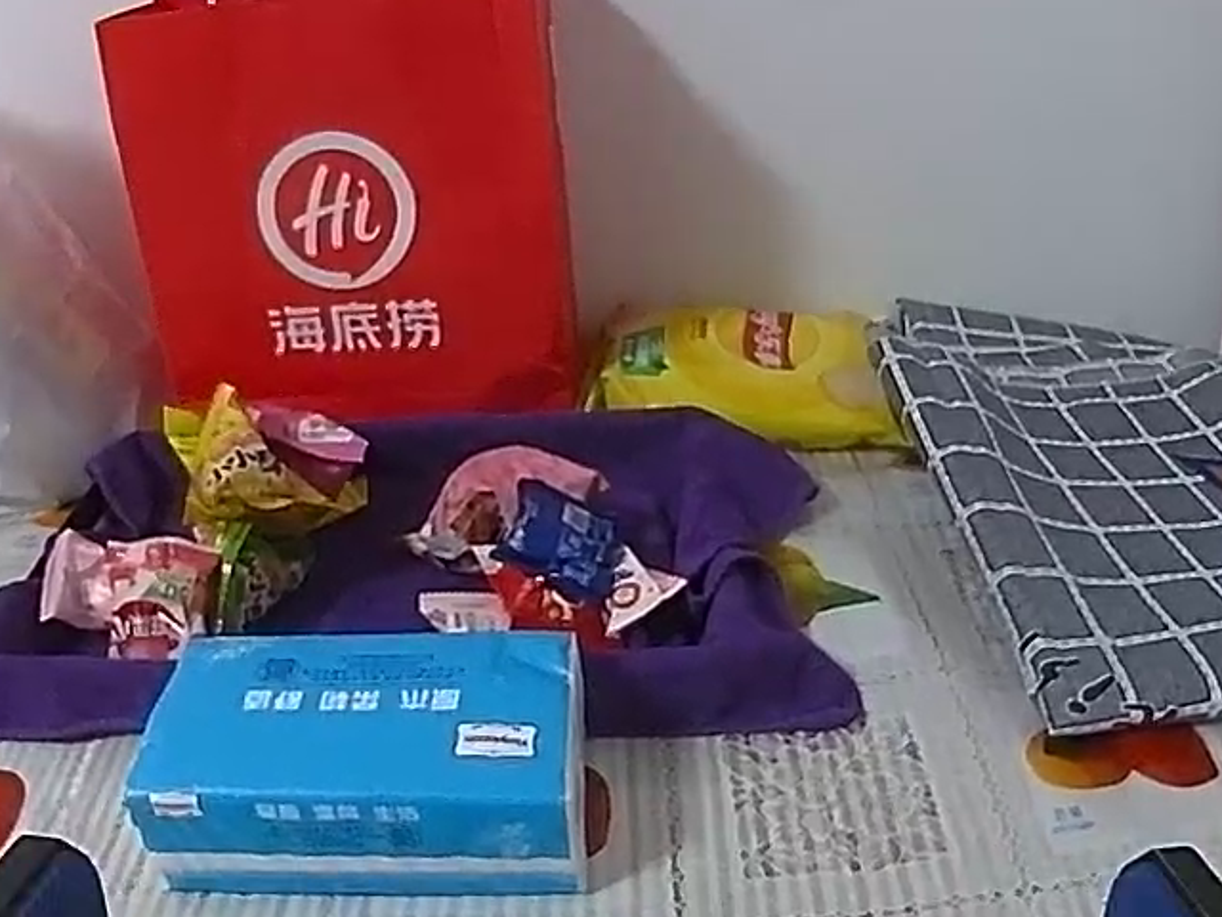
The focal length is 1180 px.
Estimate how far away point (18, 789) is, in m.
0.449
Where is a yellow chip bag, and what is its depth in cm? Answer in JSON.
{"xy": [789, 373], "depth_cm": 65.1}
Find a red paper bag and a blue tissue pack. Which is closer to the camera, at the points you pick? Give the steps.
Red paper bag: at (344, 148), depth: about 55.8 cm
Blue tissue pack: at (291, 761), depth: about 38.0 cm
Comparison: 38.0 < 55.8
Answer: blue tissue pack
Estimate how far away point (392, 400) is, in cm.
63.0
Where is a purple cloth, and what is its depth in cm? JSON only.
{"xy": [703, 493], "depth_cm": 57.0}
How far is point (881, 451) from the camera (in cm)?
64.1
